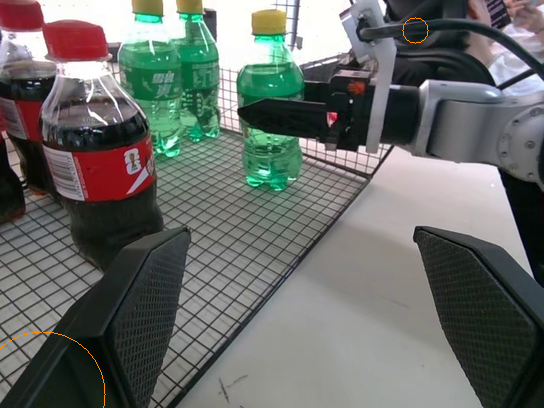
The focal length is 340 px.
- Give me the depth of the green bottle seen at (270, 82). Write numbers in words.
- twenty-eight centimetres
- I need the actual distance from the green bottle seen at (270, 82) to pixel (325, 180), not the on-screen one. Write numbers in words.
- fourteen centimetres
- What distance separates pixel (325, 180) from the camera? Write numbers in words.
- thirty-eight centimetres
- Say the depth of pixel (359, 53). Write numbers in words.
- twenty-three centimetres
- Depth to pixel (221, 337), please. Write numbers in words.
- twenty-one centimetres
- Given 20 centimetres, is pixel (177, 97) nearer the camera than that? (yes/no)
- no
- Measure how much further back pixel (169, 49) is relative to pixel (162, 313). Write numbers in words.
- twenty-five centimetres
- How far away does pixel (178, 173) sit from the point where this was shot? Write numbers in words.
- thirty-seven centimetres
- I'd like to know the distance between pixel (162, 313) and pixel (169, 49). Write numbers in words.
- thirty-one centimetres
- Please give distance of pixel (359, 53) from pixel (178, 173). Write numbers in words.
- twenty-three centimetres
